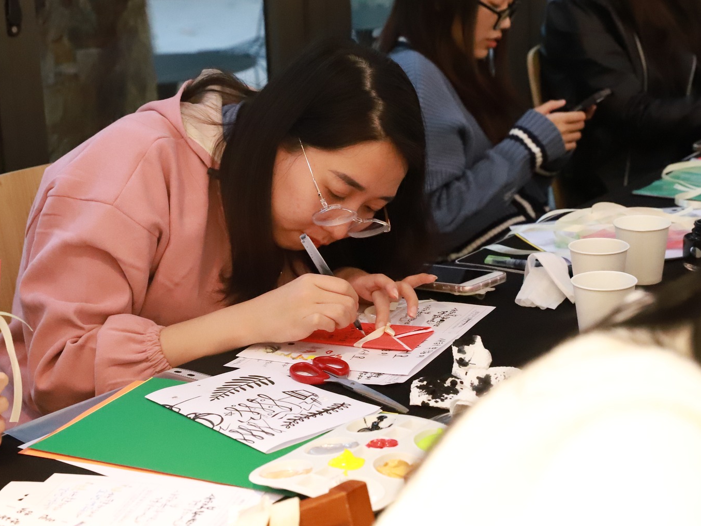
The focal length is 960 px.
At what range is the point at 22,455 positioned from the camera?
1.09 m

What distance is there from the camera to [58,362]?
1.40 meters

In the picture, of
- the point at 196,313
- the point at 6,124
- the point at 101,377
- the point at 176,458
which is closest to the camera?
the point at 176,458

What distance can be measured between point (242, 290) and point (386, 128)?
0.36m

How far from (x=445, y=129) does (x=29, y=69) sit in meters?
1.04

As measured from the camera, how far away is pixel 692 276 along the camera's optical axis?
42cm

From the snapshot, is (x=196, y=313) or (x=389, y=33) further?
(x=389, y=33)

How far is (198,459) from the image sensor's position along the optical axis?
41.2 inches

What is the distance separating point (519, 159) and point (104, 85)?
1191 mm

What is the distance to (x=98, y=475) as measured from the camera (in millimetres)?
1025

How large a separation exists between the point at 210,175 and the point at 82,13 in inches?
49.2

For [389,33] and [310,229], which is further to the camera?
[389,33]

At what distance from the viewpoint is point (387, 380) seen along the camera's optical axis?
1.25 meters

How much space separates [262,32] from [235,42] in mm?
98

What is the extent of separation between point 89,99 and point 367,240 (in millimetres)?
1234

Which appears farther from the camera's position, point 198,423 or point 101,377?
point 101,377

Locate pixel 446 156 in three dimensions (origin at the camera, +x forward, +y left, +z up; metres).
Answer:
(2.30, -0.23, 0.25)

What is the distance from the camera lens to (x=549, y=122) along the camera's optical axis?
2407mm

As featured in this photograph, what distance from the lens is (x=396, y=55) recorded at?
2.37 meters

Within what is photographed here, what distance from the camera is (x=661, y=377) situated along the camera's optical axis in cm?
38

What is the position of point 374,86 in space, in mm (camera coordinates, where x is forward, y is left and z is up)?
(1551, -39, 286)

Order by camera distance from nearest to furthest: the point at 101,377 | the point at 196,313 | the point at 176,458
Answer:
the point at 176,458, the point at 101,377, the point at 196,313

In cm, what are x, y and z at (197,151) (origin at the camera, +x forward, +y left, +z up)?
(159, 25, 18)
